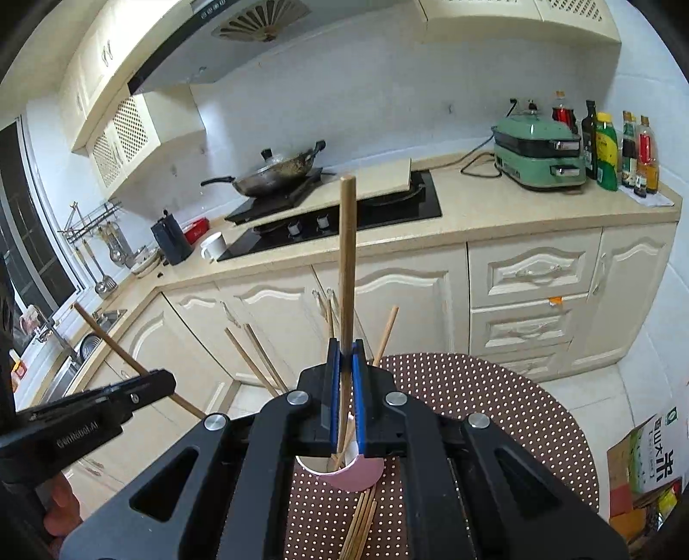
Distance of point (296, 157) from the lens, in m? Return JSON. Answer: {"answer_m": 0.771}
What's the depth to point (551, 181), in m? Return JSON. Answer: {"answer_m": 0.508}
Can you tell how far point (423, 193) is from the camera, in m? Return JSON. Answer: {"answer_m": 0.753}
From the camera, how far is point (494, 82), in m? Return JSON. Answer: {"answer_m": 0.677}
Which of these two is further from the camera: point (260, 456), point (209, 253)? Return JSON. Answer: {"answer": "point (209, 253)"}
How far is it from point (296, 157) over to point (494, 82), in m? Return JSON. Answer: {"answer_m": 0.818}
